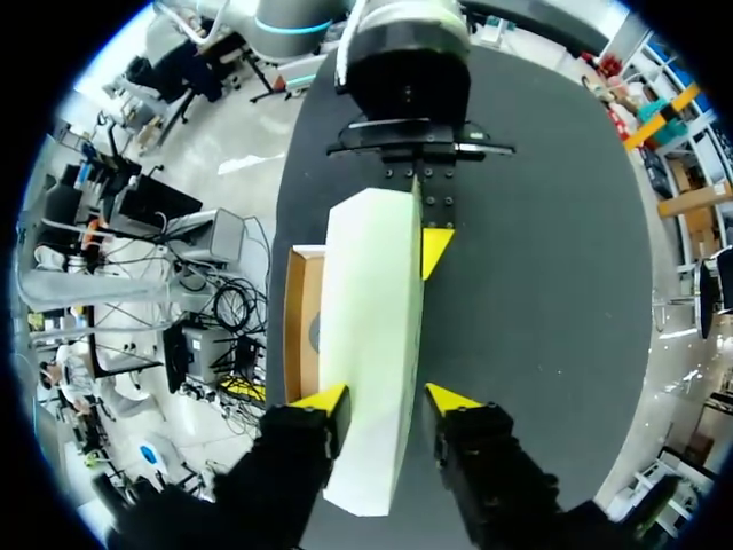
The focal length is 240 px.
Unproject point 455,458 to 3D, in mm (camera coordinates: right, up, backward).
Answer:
(24, -54, -62)

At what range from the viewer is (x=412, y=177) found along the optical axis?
0.15 metres

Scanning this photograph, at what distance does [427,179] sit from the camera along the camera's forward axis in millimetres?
145

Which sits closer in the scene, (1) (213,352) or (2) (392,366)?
(2) (392,366)

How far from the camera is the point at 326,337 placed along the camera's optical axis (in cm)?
12.8

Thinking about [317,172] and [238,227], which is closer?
[317,172]

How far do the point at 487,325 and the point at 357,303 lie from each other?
0.21m

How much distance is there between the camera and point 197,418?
115.6 cm

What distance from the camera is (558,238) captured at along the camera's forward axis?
10.60 inches

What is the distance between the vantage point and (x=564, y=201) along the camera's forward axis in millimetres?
269

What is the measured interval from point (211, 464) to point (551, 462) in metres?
2.10

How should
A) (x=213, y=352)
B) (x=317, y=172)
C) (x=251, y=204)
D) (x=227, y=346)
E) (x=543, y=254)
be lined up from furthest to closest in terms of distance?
(x=251, y=204) → (x=227, y=346) → (x=213, y=352) → (x=317, y=172) → (x=543, y=254)

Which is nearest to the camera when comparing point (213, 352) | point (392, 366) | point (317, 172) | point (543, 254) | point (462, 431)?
point (462, 431)

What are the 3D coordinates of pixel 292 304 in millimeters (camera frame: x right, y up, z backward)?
(-108, -13, -272)

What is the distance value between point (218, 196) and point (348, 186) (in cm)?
139.8

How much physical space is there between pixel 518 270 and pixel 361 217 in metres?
0.24

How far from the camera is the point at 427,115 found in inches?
4.87

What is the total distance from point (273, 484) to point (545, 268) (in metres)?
0.35

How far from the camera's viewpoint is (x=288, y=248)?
30.2cm

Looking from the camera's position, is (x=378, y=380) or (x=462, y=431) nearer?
(x=462, y=431)

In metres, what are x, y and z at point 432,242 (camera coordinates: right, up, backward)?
(0.032, 0.033, -0.150)

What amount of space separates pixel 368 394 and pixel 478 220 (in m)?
0.25

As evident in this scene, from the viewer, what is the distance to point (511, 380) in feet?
0.88
